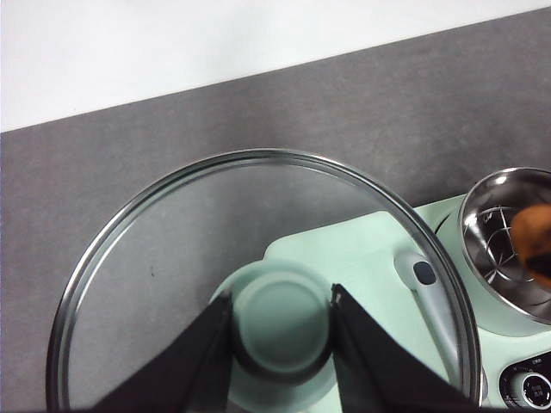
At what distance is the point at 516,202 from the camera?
427 mm

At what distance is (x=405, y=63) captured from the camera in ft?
2.127

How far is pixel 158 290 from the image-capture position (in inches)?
17.07

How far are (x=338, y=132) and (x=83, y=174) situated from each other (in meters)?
0.377

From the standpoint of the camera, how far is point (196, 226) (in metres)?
0.479

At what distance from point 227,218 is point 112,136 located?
251 mm

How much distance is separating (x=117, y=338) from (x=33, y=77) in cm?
36.5

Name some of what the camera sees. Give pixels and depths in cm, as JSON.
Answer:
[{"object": "steamer", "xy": [508, 259], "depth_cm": 43.3}]

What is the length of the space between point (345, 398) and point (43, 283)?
506 mm

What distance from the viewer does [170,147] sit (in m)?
0.581

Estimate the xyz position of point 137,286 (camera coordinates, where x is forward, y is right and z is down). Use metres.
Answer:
(0.427, -0.157, 0.087)

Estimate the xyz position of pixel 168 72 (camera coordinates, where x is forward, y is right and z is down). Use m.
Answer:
(0.589, -0.170, -0.202)

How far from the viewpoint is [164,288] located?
43.0cm

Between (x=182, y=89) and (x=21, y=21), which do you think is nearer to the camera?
(x=21, y=21)

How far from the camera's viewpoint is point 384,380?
0.074 m

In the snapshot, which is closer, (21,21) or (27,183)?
(21,21)

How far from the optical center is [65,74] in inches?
21.23

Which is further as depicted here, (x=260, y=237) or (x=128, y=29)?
(x=128, y=29)
